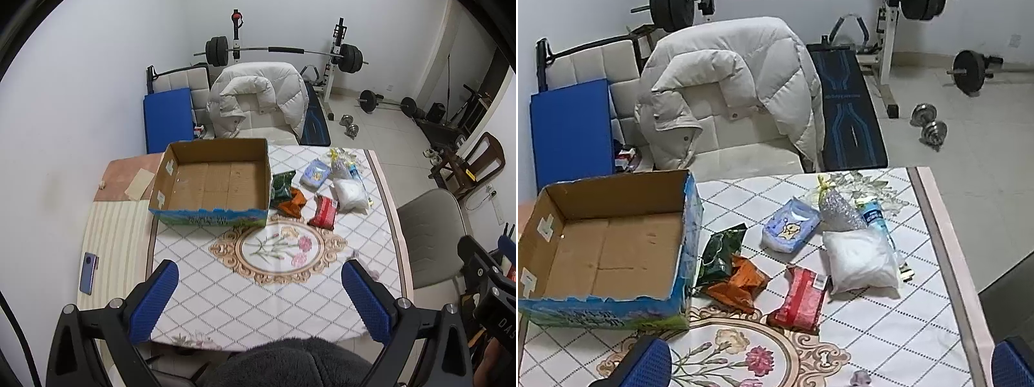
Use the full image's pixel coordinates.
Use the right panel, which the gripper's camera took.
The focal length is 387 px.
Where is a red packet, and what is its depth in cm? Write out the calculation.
Location: (804, 298)
Opposite edges: (790, 330), (803, 268)
Apparent span = sqrt((803 - 790)^2 + (330 - 268)^2) = 63 px
Actual span ≈ 10.2 cm
Distance = focal length * actual span / apparent span = 387 * 10.2 / 63 = 62.7 cm
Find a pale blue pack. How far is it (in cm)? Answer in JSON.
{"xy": [793, 228], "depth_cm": 67.4}
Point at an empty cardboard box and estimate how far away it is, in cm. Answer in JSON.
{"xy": [608, 248], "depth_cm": 65.8}
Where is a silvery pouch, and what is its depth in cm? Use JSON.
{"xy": [837, 204], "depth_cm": 68.0}
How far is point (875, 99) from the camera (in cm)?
219.8
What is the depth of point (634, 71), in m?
1.099
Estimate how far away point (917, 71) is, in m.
2.446
